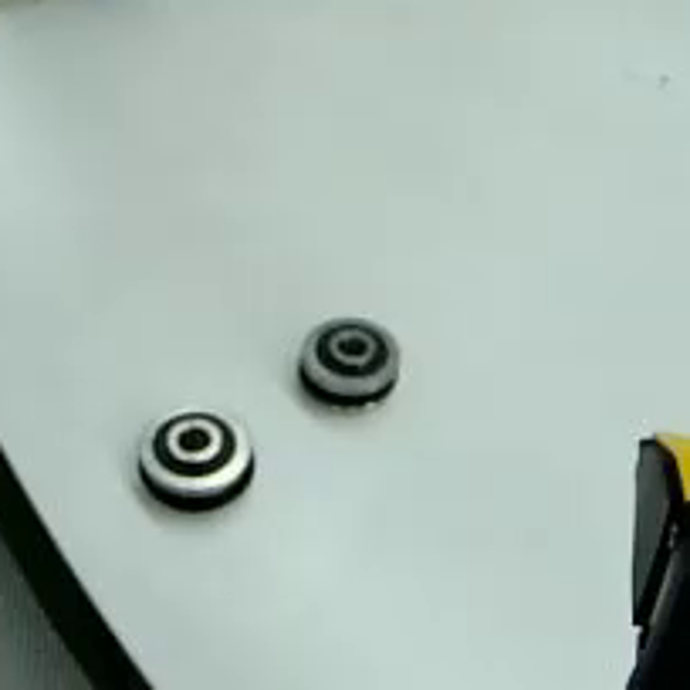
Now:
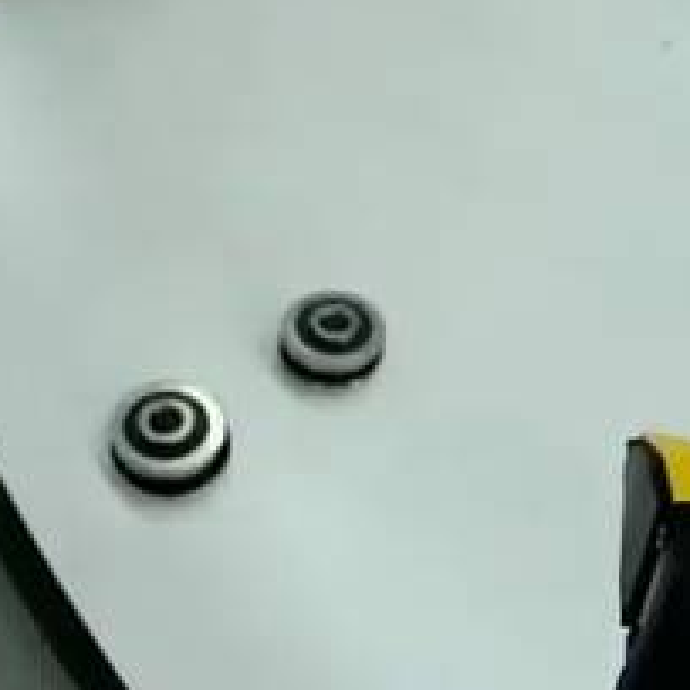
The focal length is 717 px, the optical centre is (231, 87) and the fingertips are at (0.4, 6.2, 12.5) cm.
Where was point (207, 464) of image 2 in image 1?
[232, 483]
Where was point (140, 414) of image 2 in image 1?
[168, 434]
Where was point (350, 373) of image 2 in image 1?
[366, 396]
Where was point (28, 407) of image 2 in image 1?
[54, 426]
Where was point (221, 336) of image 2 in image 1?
[241, 360]
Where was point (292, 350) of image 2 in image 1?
[311, 373]
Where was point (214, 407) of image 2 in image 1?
[239, 428]
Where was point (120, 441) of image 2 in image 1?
[148, 459]
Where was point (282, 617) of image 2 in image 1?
[307, 629]
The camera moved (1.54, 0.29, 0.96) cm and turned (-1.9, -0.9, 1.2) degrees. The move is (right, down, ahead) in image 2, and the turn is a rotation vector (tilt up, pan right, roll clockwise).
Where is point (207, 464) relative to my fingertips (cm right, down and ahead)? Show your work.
Match in image 1: (232, 483)
Lens distortion: too large to triangulate
Depth: about 22.2 cm
Right of the camera: about -0.8 cm
Down from the camera: about 12.9 cm
From the fingertips = (right, down, depth) - fingertips = (-0.8, 12.9, 22.2) - (0.4, 6.2, 12.5) = (-1.2, 6.7, 9.7) cm
Between the fingers? no
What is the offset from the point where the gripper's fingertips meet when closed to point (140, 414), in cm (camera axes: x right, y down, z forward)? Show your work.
Match in image 1: (168, 434)
Lens distortion: large, but it mostly cancels out here
Corrected for the turn = (168, 434) rotated by (1.9, 0.9, -1.2) degrees = (187, 406)
Disparity in x = 187 - 140 = 47 px
Pixels from centre = 187 - 231 = -44 px
Depth = (focal length * move right - pixels from centre * move ahead) / disparity = (717 * 1.54 - (-44) * 0.96) / 47 = (1104.18 - (-42.24)) / 47 = 1146.42 / 47 = 24.4 cm
Right of the camera: about -3.4 cm
Down from the camera: about 12.0 cm
From the fingertips = (right, down, depth) - fingertips = (-3.4, 12.0, 24.4) - (0.4, 6.2, 12.5) = (-3.8, 5.8, 11.9) cm
Between the fingers? no
